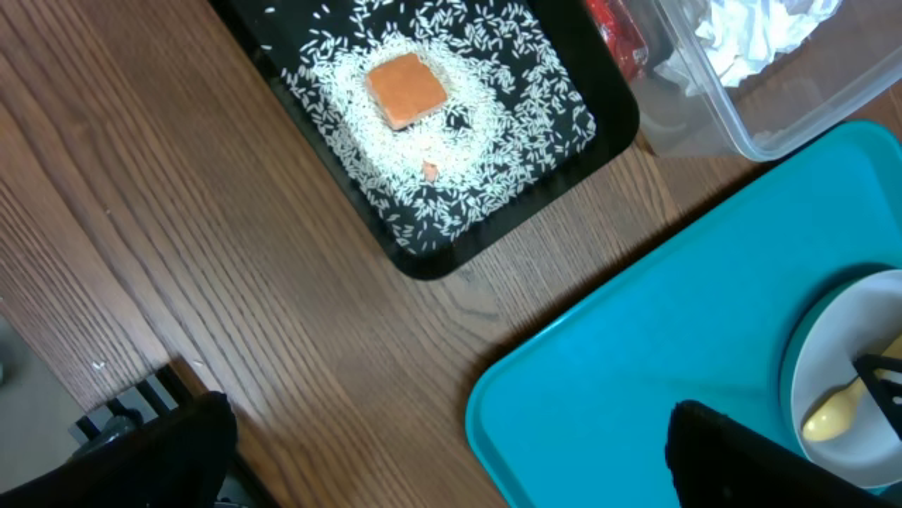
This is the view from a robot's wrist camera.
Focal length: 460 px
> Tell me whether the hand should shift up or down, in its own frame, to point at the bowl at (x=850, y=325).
down
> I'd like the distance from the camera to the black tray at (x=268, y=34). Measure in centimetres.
28.5 cm
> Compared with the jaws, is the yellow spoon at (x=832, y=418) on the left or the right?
right
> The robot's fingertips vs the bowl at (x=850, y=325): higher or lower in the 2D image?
lower
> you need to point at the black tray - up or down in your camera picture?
up
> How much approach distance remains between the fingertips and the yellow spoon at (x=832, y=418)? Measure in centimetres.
21.3 cm
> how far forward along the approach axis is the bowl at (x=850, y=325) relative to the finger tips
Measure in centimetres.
24.8 cm
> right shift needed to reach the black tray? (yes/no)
no
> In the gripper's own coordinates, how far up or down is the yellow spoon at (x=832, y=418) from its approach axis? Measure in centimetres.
down by 21.9 cm
